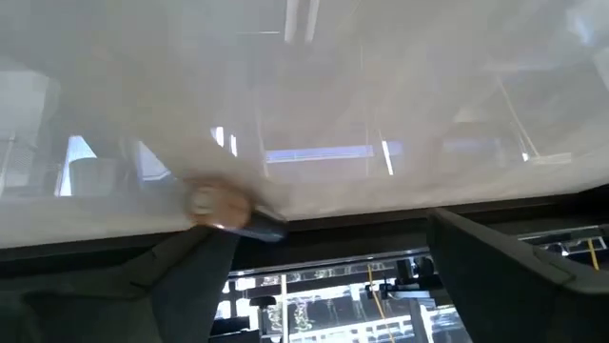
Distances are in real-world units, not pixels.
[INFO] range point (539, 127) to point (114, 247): 15.7 cm
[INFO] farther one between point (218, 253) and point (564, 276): point (218, 253)
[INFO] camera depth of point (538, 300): 6.3 cm
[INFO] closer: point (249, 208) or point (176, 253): point (176, 253)
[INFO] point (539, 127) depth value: 8.3 cm
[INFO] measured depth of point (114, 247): 13.0 cm
